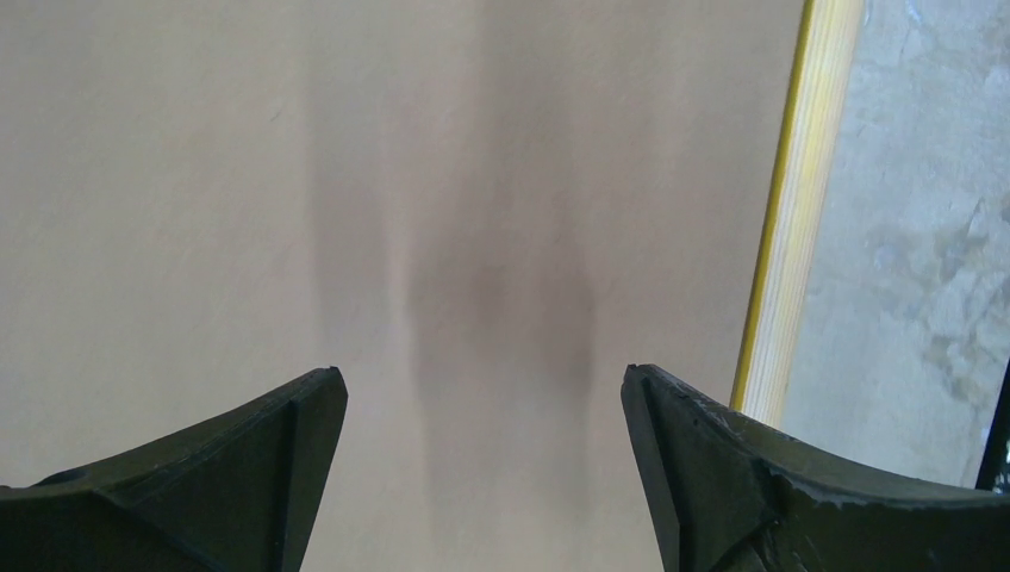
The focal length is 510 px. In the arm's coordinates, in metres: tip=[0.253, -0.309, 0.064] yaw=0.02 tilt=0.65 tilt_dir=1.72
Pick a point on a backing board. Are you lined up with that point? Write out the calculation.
Backing board: pixel (239, 179)
Where the gripper would land if it went straight down: (500, 340)
Gap right in the picture: about -0.095 m
Gap up in the picture: about 0.057 m
Picture right, in the arm's axes = (cos(yaw), sin(yaw)) = (cos(0.02), sin(0.02)) = (1.000, 0.020)
Picture up, in the arm's axes = (-sin(yaw), cos(yaw)) = (-0.020, 1.000)
Move = gap right * picture right + gap up * picture up = -0.095 * (1.000, 0.020) + 0.057 * (-0.020, 1.000) = (-0.096, 0.055) m
Target = tip + move = (0.253, -0.309) + (-0.096, 0.055) = (0.157, -0.254) m
Length of the move = sqrt((-0.096)^2 + 0.055^2) = 0.111 m
Lined up (within 0.02 m)? 0.111 >= 0.02, so no
